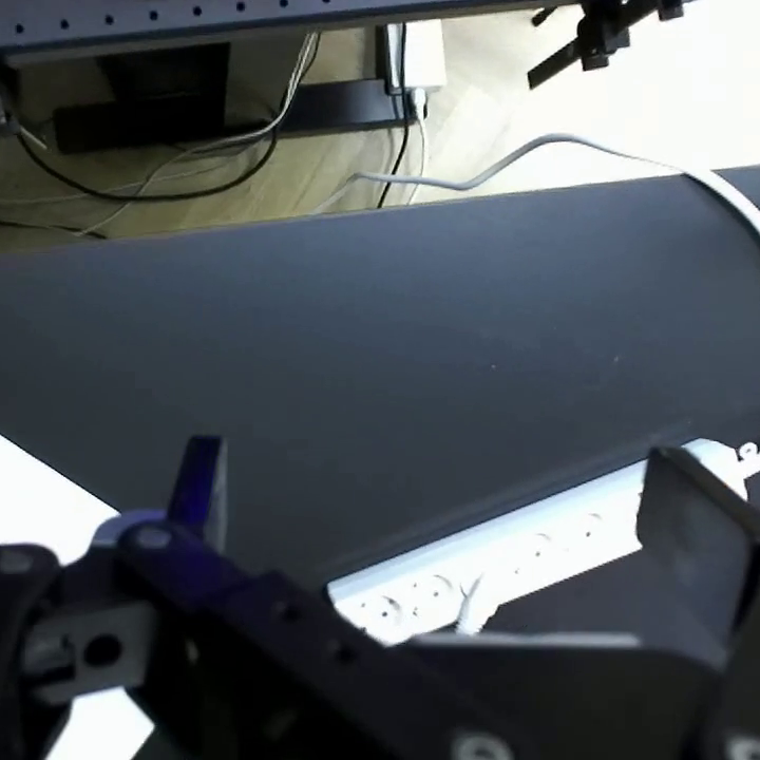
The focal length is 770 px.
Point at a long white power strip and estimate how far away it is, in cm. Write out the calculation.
Position in the image: (566, 534)
Edge pixels: (484, 523), (513, 598)
Size in the image = √((513 − 484)² + (598 − 523)²) = 80 px
Actual size ≈ 5.9 cm
Depth = focal length × actual size ÷ size in the image = 770 × 5.9 ÷ 80 = 56.8 cm
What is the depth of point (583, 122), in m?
1.38
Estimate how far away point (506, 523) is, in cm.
59.1
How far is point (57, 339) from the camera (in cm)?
56.6
